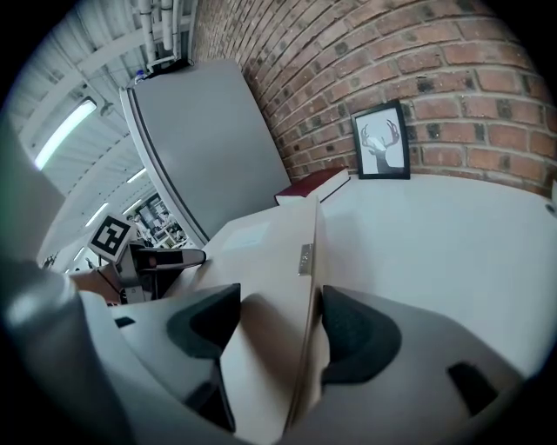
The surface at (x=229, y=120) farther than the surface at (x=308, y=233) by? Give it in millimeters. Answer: 332 mm
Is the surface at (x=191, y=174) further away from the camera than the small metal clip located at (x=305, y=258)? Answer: Yes
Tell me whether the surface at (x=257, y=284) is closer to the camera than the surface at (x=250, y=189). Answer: Yes
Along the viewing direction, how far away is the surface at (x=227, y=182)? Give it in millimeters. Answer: 519 mm
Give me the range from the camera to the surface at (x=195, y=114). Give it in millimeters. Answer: 385 mm
